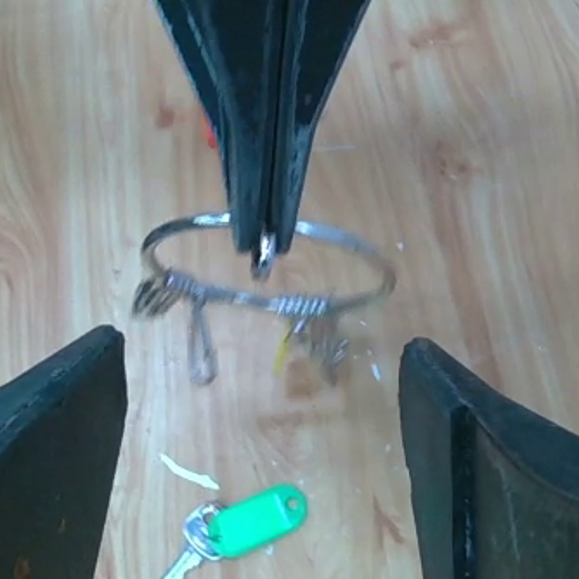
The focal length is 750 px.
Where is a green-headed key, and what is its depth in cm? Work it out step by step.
Position in the image: (259, 519)
Edge pixels: (210, 541), (306, 501)
Apparent size = √((306 - 210)² + (541 - 501)²) = 104 px
Physical size ≈ 4.9 cm
Depth = focal length · physical size / apparent size = 750 · 4.9 / 104 = 35.3 cm
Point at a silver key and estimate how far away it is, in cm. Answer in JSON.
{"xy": [198, 553], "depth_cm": 35.5}
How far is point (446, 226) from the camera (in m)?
0.41
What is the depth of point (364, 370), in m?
0.38
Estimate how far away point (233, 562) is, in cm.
35.3
